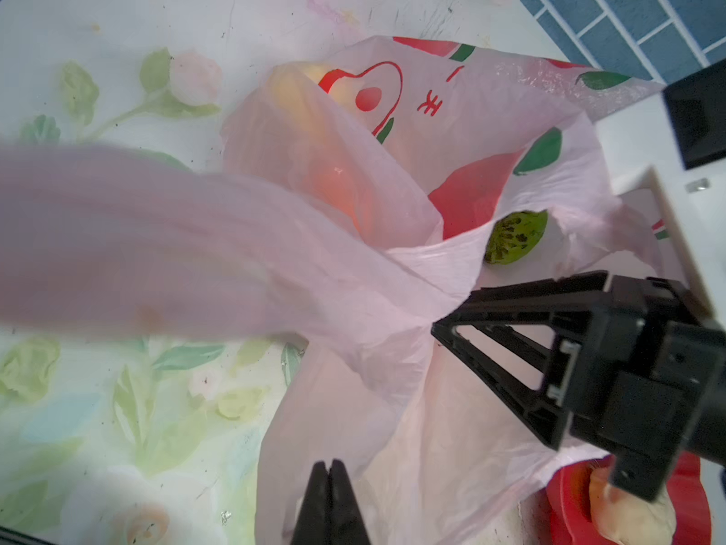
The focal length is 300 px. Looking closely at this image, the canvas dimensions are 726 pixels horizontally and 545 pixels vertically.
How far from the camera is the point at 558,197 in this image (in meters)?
0.140

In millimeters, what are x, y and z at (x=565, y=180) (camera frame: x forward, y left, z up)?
(137, -80, 34)

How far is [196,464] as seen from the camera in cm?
18.9

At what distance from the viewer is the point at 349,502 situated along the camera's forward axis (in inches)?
2.78

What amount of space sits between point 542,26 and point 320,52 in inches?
15.12

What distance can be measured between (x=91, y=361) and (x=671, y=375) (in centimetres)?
28.6

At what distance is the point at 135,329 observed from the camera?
189 millimetres

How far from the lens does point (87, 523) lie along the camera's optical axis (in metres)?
0.155

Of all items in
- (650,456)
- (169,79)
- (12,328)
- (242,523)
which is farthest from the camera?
(169,79)

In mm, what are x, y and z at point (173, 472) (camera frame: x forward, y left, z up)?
(182, 127, -125)

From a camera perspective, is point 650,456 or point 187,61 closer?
point 650,456

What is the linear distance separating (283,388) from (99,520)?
134 mm

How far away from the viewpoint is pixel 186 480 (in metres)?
0.184

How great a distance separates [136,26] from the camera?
0.753 feet

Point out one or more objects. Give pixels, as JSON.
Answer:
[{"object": "plastic bag", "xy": [350, 292]}, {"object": "green fruit", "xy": [516, 236]}]

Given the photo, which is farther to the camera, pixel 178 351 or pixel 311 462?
pixel 178 351

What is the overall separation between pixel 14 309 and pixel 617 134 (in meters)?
0.308

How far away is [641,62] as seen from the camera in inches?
20.94
